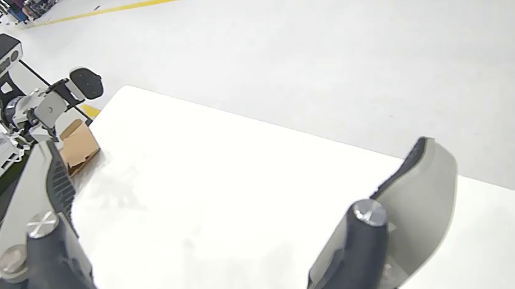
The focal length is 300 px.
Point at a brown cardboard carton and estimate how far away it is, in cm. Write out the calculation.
Location: (81, 146)
Edges: (63, 131), (87, 161)
Size in the image = sqrt((87 - 63)**2 + (161 - 131)**2) = 38 px
True size ~ 8.6 cm
Depth = focal length * true size / size in the image = 300 * 8.6 / 38 = 67.9 cm
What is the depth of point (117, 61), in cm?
243.2
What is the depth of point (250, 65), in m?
1.631
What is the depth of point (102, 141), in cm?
71.4
